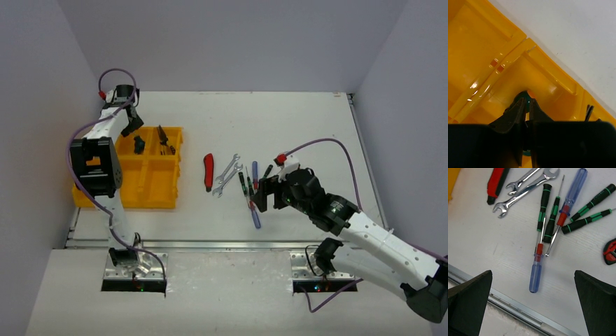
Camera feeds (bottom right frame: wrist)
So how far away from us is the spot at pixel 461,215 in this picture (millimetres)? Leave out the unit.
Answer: 352
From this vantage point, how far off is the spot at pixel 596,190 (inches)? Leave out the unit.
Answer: 10.6
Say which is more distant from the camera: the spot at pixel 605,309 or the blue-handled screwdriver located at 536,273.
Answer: blue-handled screwdriver located at 536,273
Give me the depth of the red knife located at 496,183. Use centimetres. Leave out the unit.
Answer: 30.9
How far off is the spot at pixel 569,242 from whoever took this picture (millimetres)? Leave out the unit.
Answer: 279
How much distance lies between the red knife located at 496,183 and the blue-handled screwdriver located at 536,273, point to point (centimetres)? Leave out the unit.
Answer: 21.8
